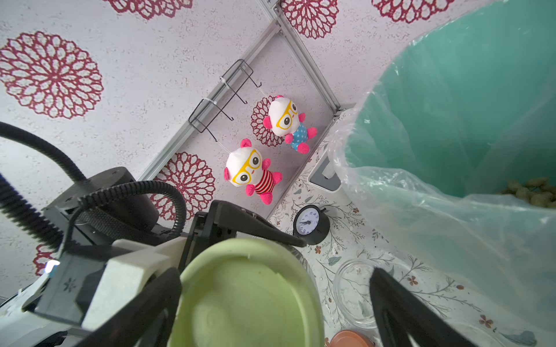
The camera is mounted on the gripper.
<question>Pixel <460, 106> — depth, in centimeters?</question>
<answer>25.5 cm</answer>
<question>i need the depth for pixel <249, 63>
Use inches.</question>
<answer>24.9 in</answer>
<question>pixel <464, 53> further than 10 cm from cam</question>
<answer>Yes</answer>
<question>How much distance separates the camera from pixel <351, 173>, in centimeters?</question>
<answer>17.1 cm</answer>
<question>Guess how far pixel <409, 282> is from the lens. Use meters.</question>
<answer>0.319 m</answer>
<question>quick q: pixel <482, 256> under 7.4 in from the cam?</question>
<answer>Yes</answer>
